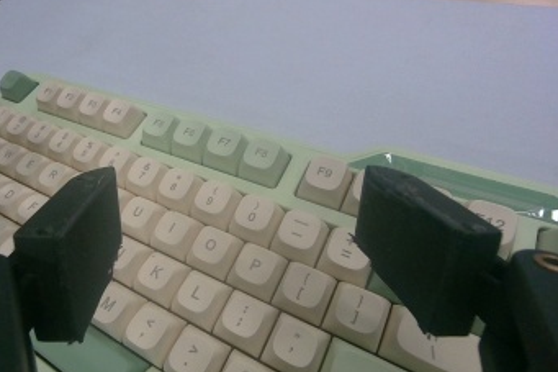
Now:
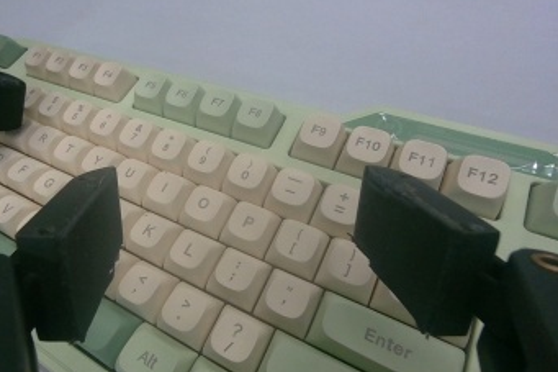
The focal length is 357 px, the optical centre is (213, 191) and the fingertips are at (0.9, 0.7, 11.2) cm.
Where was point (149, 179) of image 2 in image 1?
[157, 218]
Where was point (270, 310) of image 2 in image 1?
[278, 358]
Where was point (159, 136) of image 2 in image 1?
[167, 175]
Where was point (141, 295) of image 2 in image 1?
[148, 340]
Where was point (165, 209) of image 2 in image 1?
[172, 249]
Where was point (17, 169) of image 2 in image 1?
[27, 206]
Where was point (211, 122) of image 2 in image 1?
[218, 161]
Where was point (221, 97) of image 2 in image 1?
[228, 136]
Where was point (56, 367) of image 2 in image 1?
out of view
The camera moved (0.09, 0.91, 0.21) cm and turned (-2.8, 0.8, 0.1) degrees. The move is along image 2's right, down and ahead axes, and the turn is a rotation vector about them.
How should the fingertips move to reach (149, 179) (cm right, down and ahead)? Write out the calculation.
Same point in image 1: (157, 218)
Lens distortion: small
Without the rotation = (157, 218) rotated by (2.8, -0.8, -0.1) degrees = (152, 201)
Disparity in y = 201 - 179 = 22 px
Pixels from centre = 201 - 191 = 10 px
Depth = (focal length · move down - pixels from centre · move ahead) / disparity = (357 · 0.91 - 10 · 0.21) / 22 = (324.87 - 2.1) / 22 = 322.77 / 22 = 14.7 cm
Right of the camera = (x - centre x) · depth / focal length = (149 - 213) · 14.7 / 357 = -2.6 cm
Down from the camera = (y - centre y) · depth / focal length = (179 - 191) · 14.7 / 357 = -0.5 cm
Offset = (right, down, depth) - fingertips = (-2.6, -0.5, 14.7) - (0.9, 0.7, 11.2) = (-3.5, -1.2, 3.5) cm
Is that point where the fingertips would close? no
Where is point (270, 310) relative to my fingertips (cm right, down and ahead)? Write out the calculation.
Same point in image 1: (278, 358)
Lens distortion: small
Without the rotation = (278, 358) rotated by (2.8, -0.8, -0.1) degrees = (272, 337)
Disparity in y = 337 - 310 = 27 px
Pixels from centre = 337 - 191 = 146 px
Depth = (focal length · move down - pixels from centre · move ahead) / disparity = (357 · 0.91 - 146 · 0.21) / 27 = (324.87 - 30.66) / 27 = 294.21 / 27 = 10.9 cm
Right of the camera = (x - centre x) · depth / focal length = (270 - 213) · 10.9 / 357 = 1.7 cm
Down from the camera = (y - centre y) · depth / focal length = (310 - 191) · 10.9 / 357 = 3.6 cm
Offset = (right, down, depth) - fingertips = (1.7, 3.6, 10.9) - (0.9, 0.7, 11.2) = (0.8, 2.9, -0.3) cm
Is that point where the fingertips would close? no
